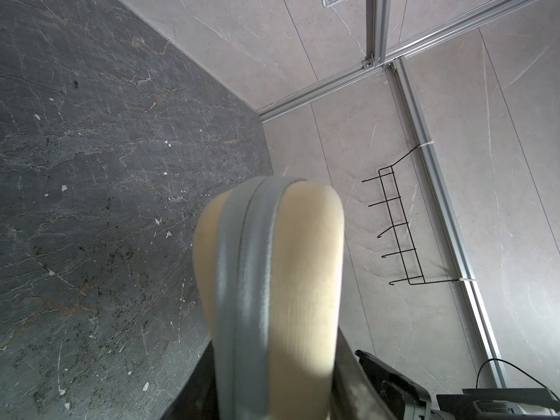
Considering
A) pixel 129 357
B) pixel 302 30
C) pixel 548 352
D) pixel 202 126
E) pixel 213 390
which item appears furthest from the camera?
pixel 548 352

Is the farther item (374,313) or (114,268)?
(374,313)

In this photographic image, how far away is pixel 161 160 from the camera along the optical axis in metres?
0.364

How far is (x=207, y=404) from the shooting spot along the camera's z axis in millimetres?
66

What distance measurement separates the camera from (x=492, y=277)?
654mm

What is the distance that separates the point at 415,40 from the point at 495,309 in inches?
29.51

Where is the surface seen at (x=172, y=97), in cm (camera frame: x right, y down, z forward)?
(-19.8, -19.5, 42.3)

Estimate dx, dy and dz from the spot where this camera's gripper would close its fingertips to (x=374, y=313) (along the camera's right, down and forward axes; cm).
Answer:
(30.0, 26.0, 66.5)

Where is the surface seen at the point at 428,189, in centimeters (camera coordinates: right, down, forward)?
(44.3, -5.9, 70.7)

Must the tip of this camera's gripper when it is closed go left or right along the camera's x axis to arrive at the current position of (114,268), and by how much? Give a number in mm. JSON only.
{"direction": "left", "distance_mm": 185}

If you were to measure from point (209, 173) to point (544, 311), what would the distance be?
2.909 feet

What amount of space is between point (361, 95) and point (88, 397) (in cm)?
88.2

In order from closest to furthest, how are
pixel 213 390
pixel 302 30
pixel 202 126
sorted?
pixel 213 390
pixel 202 126
pixel 302 30

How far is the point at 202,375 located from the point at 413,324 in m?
0.824

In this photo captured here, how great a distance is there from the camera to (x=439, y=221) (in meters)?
0.697

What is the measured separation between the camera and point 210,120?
52.5cm

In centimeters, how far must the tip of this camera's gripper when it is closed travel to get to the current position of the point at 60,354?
23.2

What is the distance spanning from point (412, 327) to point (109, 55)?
92.4cm

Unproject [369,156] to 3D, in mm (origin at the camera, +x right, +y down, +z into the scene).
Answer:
(293, -165, 767)

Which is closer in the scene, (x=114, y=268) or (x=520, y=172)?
(x=114, y=268)

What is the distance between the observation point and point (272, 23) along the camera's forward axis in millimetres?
510

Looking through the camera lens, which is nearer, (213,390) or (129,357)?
(213,390)

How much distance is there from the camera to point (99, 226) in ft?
0.852

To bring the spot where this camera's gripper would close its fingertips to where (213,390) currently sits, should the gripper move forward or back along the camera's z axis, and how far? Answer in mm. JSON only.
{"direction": "back", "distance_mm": 27}

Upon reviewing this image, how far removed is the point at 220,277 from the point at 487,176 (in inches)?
33.17

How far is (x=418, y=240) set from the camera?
71.8 cm

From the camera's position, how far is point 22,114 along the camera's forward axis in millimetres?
217
